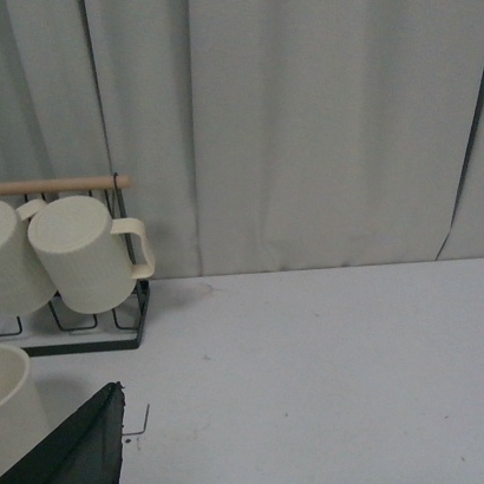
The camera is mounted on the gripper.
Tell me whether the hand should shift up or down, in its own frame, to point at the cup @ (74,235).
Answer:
down
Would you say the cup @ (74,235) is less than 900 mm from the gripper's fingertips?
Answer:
yes
